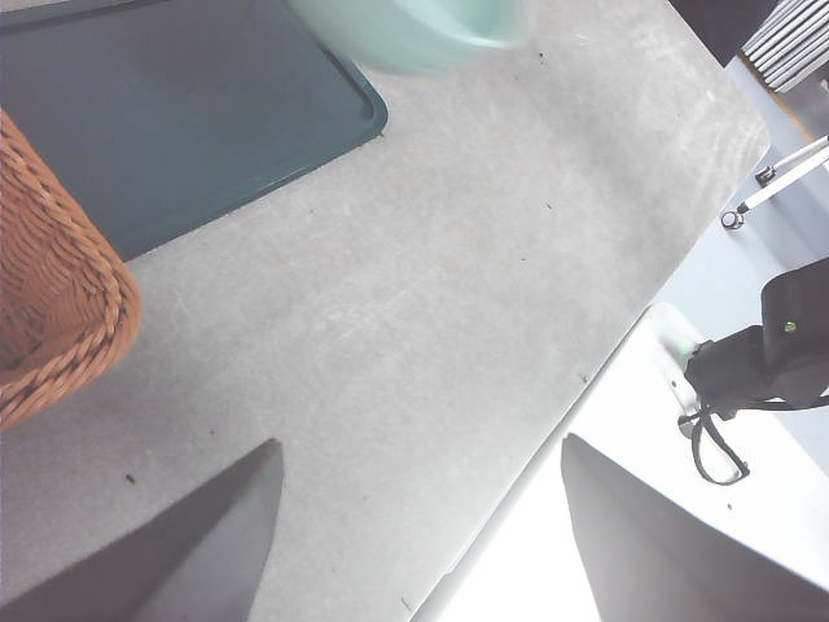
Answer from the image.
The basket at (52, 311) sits 0.229 metres from the gripper's fingertips.
